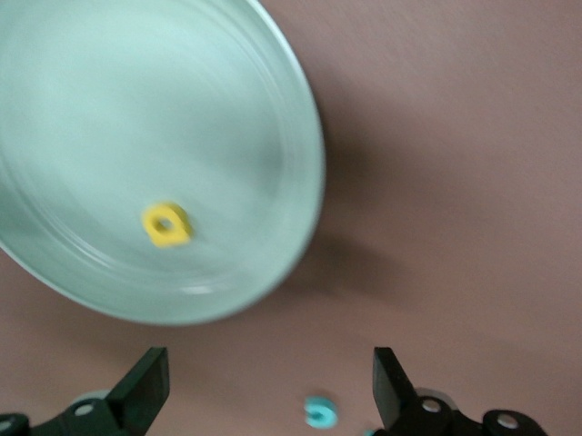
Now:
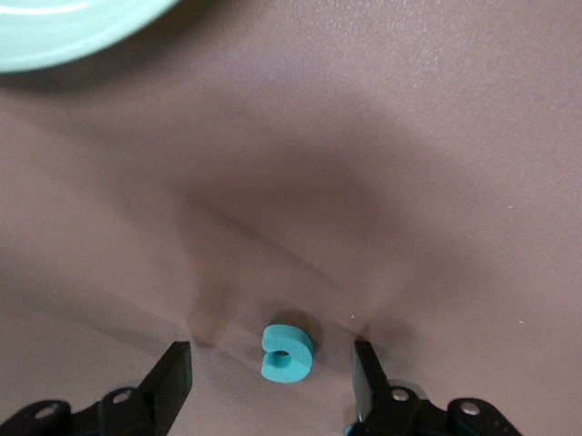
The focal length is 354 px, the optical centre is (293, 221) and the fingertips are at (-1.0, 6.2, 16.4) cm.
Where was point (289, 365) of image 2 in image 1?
[323, 419]
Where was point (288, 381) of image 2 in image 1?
[325, 428]
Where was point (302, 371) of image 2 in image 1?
[330, 422]
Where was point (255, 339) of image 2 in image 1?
[301, 404]
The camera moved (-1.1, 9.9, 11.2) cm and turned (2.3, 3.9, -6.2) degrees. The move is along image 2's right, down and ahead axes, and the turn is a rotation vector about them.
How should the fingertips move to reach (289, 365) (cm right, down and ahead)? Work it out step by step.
Match in image 1: (323, 419)
Lens distortion: small
With the camera's turn undone = (323, 419) rotated by (-2.3, -3.9, 6.2) degrees = (277, 439)
Shift in y = 439 - 365 = 74 px
Pixels from centre = 439 - 221 = 218 px
Depth = (focal length · move down - pixels from centre · move ahead) / shift = (354 · 9.9 - 218 · 11.2) / 74 = (3504.6 - 2441.6) / 74 = 1063 / 74 = 14.4 cm
Right of the camera = (x - centre x) · depth / focal length = (289 - 293) · 14.4 / 354 = -0.2 cm
Down from the camera = (y - centre y) · depth / focal length = (365 - 221) · 14.4 / 354 = 5.9 cm
From the fingertips = (right, down, depth) - fingertips = (-0.2, 5.9, 14.4) - (-1.0, 6.2, 16.4) = (0.8, -0.3, -2.0) cm
Would closing now pinch that exact spot? yes
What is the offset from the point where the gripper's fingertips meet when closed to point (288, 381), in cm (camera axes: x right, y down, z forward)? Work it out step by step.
Match in image 1: (325, 428)
Lens distortion: small
With the camera's turn undone = (325, 428) rotated by (-2.3, -3.9, 6.2) degrees = (278, 448)
Shift in y = 448 - 381 = 67 px
Pixels from centre = 448 - 221 = 227 px
Depth = (focal length · move down - pixels from centre · move ahead) / shift = (354 · 9.9 - 227 · 11.2) / 67 = (3504.6 - 2542.4) / 67 = 962.2 / 67 = 14.4 cm
Right of the camera = (x - centre x) · depth / focal length = (288 - 293) · 14.4 / 354 = -0.2 cm
Down from the camera = (y - centre y) · depth / focal length = (381 - 221) · 14.4 / 354 = 6.5 cm
From the fingertips = (right, down, depth) - fingertips = (-0.2, 6.5, 14.4) - (-1.0, 6.2, 16.4) = (0.8, 0.3, -2.0) cm
Would closing now pinch that exact spot? yes
